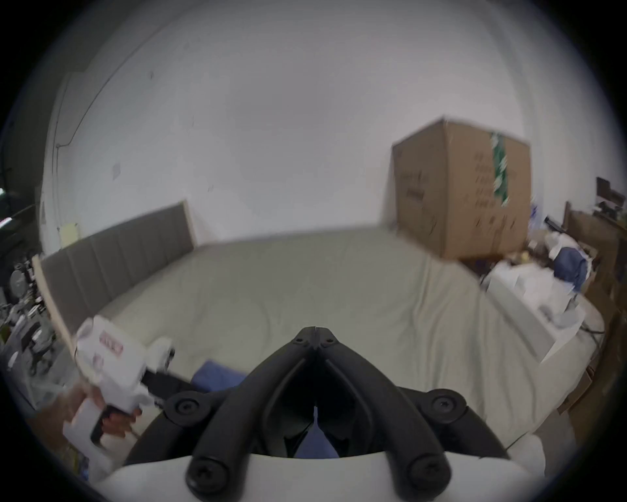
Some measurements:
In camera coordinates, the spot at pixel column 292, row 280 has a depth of 23.5 inches.
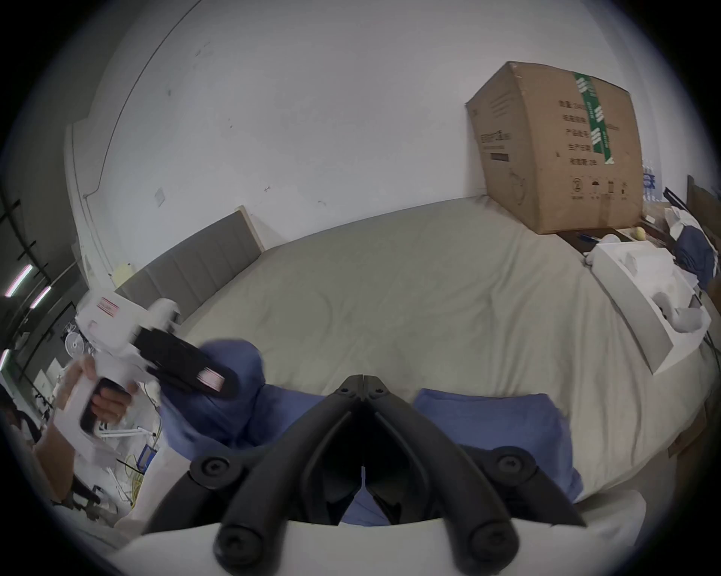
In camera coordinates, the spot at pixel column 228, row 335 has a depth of 21.8 inches.
